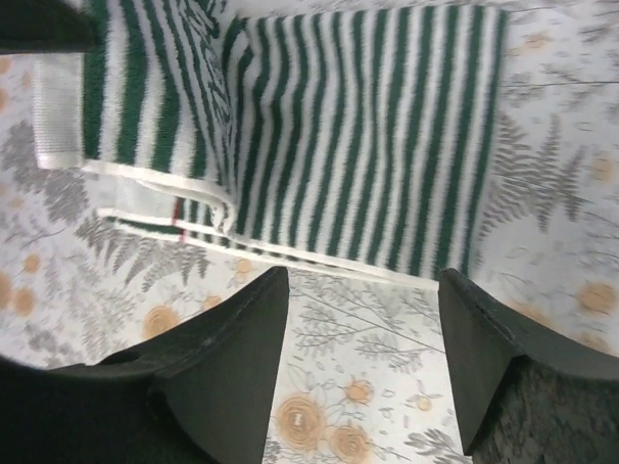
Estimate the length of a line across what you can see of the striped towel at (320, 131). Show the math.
True size ≈ 25.4 cm
Opposite edges: (35, 98), (488, 151)
Size in the image = sqrt((488 - 35)^2 + (151 - 98)^2) = 456 px
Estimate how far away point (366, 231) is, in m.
0.322
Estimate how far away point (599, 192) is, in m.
0.278
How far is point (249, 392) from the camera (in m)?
0.101
